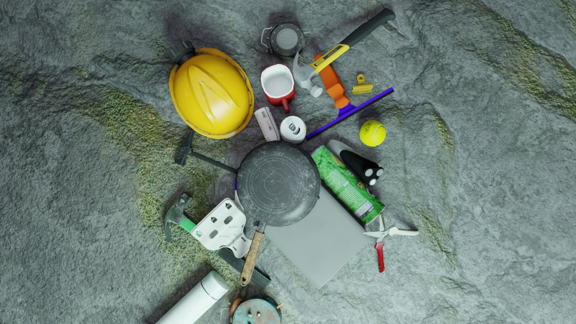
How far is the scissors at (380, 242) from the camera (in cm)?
100.4
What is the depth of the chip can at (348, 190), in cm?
103.3
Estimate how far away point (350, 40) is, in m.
1.030
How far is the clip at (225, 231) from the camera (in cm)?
102.5
